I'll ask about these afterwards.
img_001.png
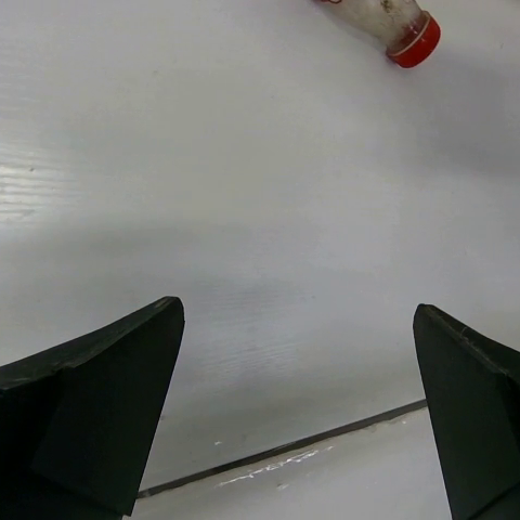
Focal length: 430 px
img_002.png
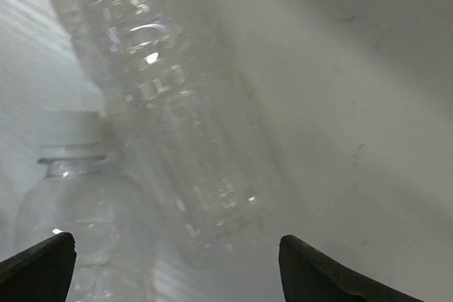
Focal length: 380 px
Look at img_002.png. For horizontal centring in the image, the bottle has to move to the right.
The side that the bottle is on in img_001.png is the right.
